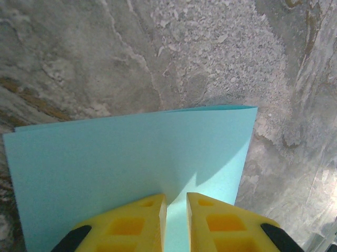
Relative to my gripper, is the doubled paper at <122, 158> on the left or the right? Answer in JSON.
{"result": "left"}
